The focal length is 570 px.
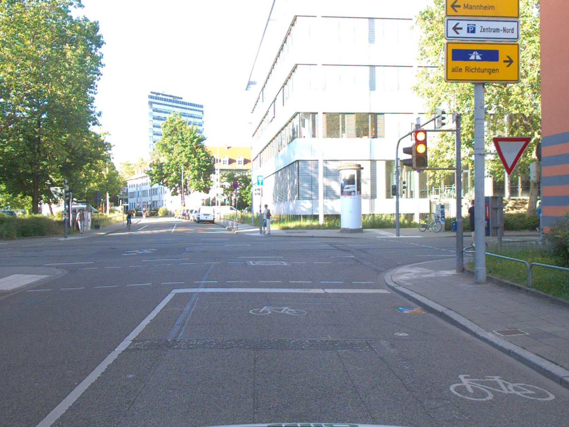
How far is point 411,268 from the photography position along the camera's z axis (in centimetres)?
1518

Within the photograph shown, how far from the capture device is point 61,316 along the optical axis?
29.2 ft

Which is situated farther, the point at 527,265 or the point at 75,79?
the point at 75,79

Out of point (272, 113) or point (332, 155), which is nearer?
point (332, 155)

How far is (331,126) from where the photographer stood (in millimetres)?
52343

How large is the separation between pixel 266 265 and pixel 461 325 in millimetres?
8126

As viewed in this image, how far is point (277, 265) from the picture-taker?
51.9 ft

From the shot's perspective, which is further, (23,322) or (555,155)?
(555,155)

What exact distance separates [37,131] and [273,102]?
29814 mm

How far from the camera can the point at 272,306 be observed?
9.26 metres

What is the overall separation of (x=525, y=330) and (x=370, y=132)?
41.7 meters

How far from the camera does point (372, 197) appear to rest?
48.0 metres

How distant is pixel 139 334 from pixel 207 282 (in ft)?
16.5

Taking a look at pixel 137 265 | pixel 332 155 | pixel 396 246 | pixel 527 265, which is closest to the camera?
pixel 527 265

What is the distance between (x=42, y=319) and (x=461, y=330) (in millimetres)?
6186

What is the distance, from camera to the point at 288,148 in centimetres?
5162

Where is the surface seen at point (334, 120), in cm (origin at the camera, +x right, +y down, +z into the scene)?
(456, -811, 5238)

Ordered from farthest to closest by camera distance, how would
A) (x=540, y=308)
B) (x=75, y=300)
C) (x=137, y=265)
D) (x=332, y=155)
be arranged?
(x=332, y=155)
(x=137, y=265)
(x=75, y=300)
(x=540, y=308)

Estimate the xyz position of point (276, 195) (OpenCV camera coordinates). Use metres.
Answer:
(-0.85, -1.89, 62.04)

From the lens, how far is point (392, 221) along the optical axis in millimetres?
41405

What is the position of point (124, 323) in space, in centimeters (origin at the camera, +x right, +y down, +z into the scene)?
(-223, 146, 801)

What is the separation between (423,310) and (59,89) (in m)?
28.2

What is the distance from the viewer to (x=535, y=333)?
283 inches
